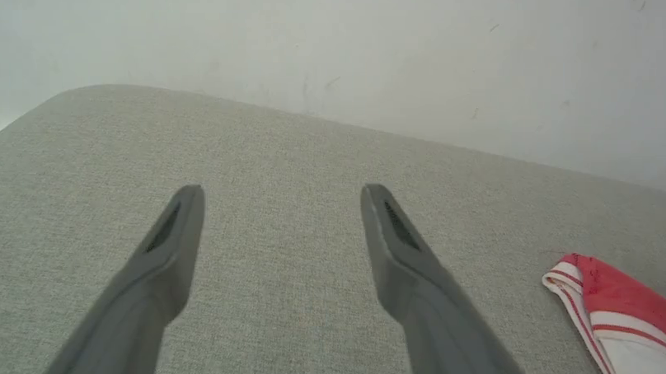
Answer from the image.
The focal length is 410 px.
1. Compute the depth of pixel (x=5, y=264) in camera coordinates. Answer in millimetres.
231 mm
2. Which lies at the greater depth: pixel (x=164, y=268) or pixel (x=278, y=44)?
pixel (x=278, y=44)
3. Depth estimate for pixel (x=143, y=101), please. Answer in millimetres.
438 mm
